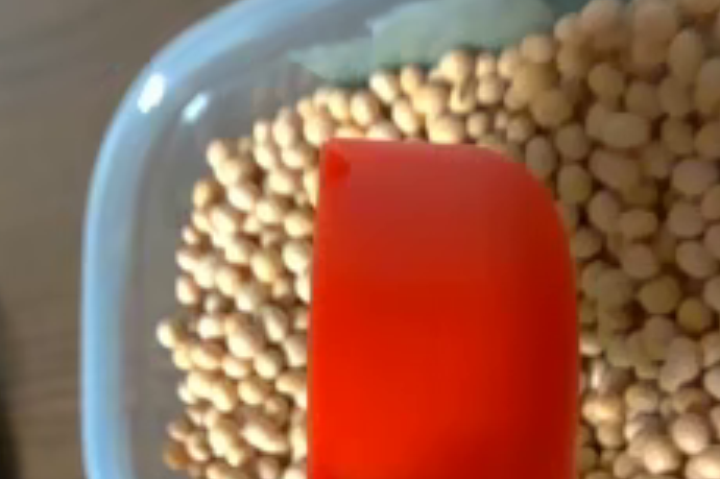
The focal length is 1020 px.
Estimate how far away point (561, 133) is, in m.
0.17
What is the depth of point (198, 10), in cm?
30.8
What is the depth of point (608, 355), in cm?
16.2
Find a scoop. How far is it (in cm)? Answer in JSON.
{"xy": [442, 317], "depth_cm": 10.3}
